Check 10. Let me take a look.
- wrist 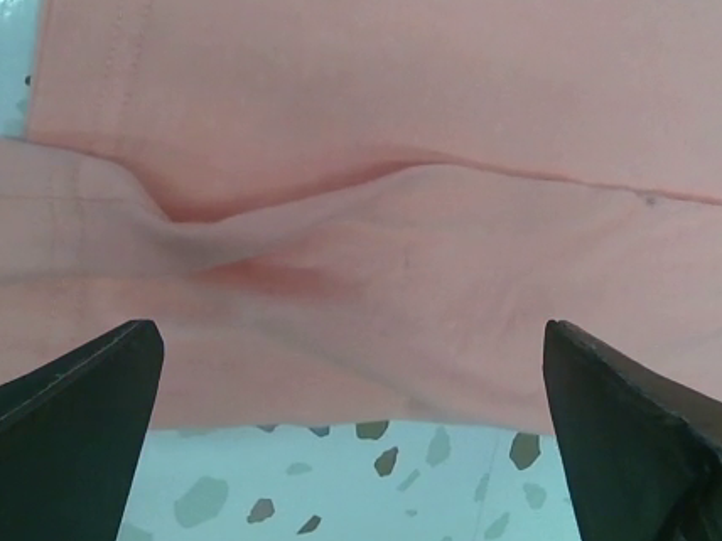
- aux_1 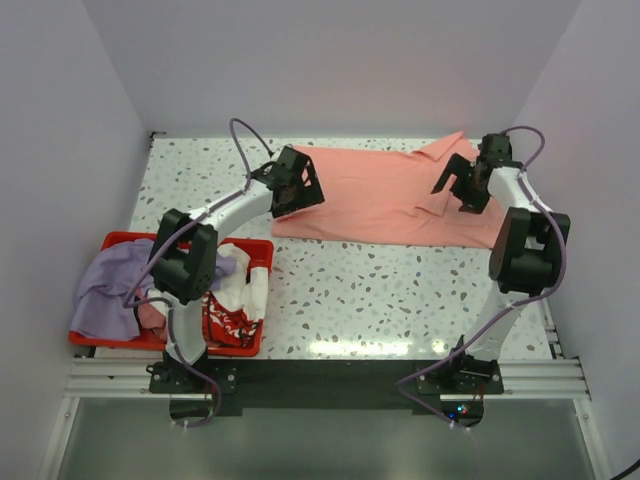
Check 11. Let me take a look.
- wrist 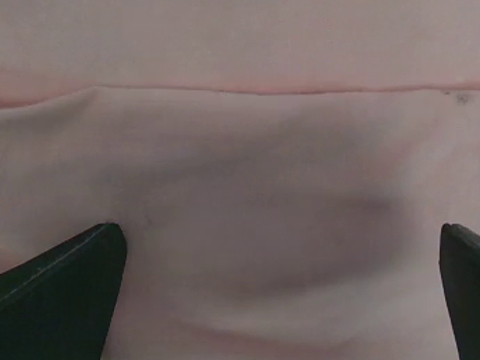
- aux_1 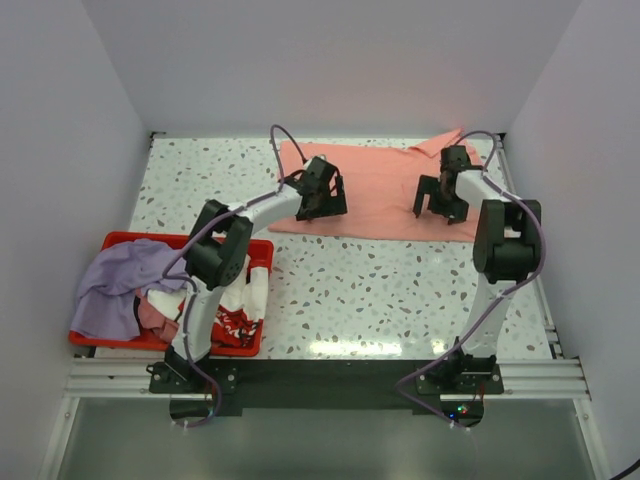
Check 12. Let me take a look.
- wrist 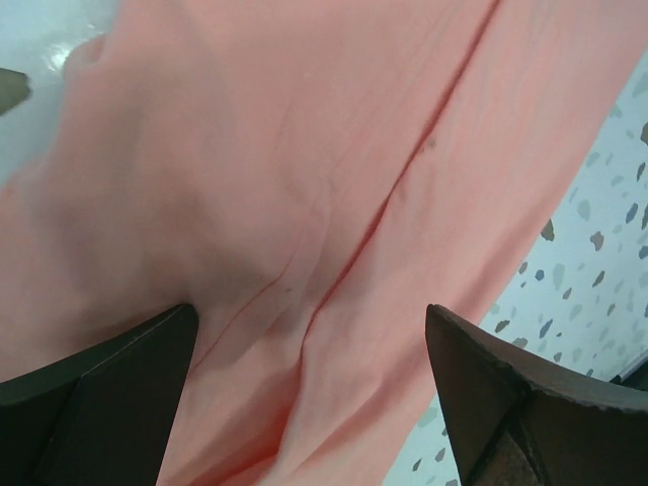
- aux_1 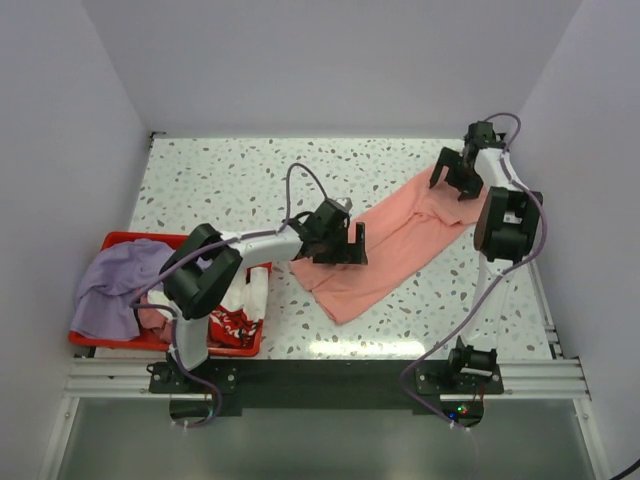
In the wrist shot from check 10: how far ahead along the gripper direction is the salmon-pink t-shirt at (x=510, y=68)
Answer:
4.3 inches
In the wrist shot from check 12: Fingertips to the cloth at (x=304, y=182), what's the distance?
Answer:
1.9 inches
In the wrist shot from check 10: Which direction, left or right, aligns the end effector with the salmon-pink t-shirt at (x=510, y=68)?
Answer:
right
